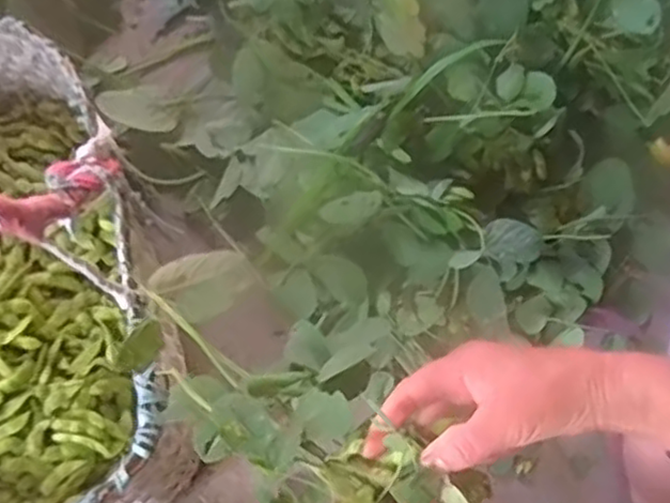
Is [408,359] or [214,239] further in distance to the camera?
[214,239]

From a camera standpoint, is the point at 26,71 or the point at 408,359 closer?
the point at 408,359

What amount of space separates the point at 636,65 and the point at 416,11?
237mm

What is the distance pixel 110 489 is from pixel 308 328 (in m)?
0.234

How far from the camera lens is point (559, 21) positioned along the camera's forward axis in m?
0.750

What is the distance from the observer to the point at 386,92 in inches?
27.42

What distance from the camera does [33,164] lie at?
2.588 feet

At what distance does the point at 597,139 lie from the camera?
766 millimetres

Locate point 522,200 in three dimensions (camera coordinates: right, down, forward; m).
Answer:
(0.207, -0.054, 0.764)

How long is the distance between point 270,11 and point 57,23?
28.1 centimetres

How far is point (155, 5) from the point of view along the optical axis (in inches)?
37.60

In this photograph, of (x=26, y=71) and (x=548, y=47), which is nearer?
(x=548, y=47)

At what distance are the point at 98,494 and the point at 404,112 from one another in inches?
16.93

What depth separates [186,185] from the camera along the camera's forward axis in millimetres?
839

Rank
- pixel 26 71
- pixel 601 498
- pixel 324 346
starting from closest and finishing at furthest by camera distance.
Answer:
pixel 324 346, pixel 601 498, pixel 26 71

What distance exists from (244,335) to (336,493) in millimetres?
420

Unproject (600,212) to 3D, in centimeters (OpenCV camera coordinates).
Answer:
(27.9, -4.0, 71.6)

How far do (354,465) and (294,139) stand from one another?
0.417 meters

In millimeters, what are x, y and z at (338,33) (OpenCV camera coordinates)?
(10, -226, 792)

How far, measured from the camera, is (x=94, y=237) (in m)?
0.742

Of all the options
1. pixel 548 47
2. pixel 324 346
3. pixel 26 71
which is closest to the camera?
pixel 324 346

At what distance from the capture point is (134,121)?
2.753 feet

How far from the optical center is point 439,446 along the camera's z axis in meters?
0.371
